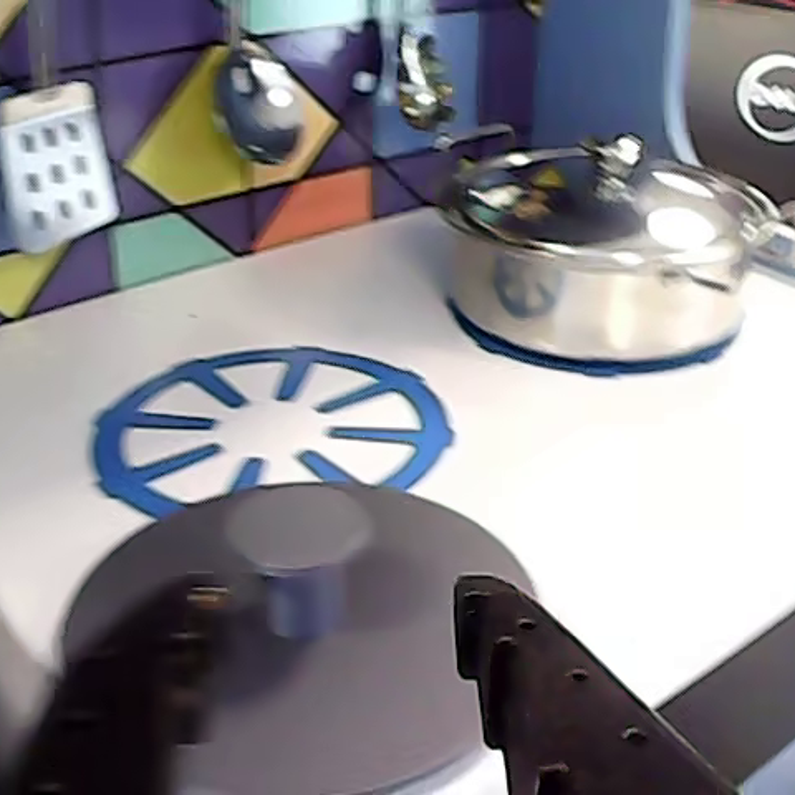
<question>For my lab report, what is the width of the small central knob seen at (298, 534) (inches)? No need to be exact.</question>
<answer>Close to 1 in.</answer>
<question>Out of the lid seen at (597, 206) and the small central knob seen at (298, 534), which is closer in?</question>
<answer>The small central knob is nearer the lens.</answer>
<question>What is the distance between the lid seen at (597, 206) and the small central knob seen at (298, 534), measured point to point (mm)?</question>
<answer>Roughly 173 mm.</answer>
